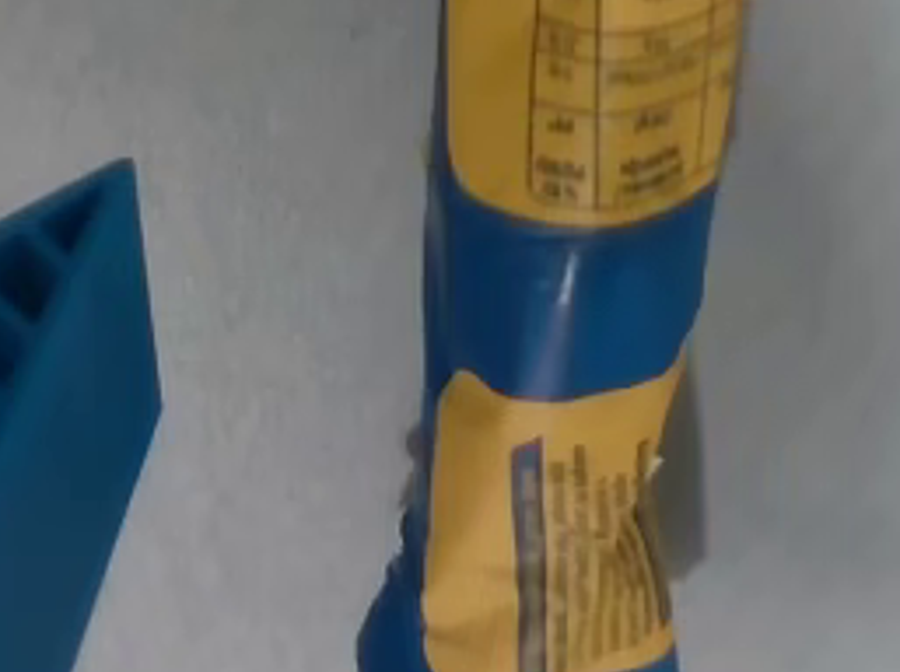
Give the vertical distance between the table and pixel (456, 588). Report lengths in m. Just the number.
0.030
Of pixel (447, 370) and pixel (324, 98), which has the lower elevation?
pixel (324, 98)
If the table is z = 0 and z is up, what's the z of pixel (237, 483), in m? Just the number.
0.000
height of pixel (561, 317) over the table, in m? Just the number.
0.036
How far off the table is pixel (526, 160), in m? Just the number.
0.034
